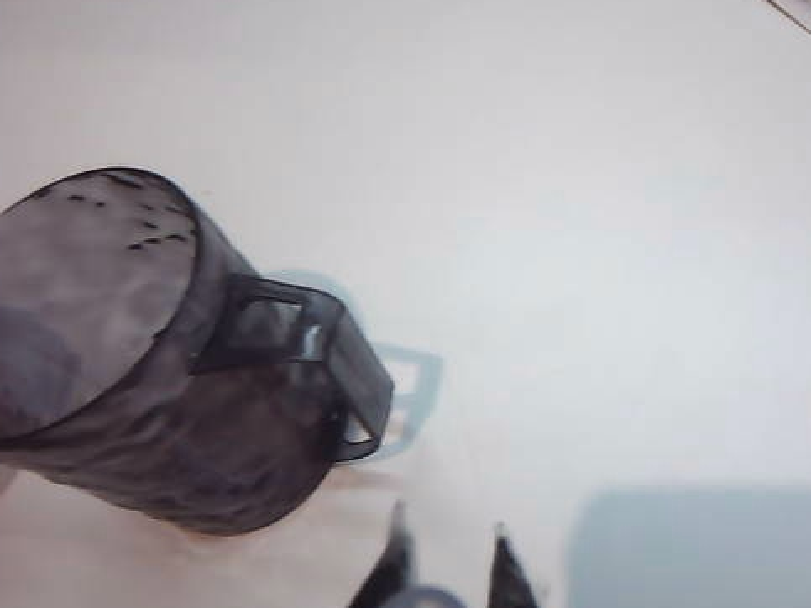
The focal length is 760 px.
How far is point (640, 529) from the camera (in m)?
0.22
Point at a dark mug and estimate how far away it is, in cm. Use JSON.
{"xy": [192, 390], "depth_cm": 18.4}
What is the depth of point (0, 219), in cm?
20.3
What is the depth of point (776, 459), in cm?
22.4
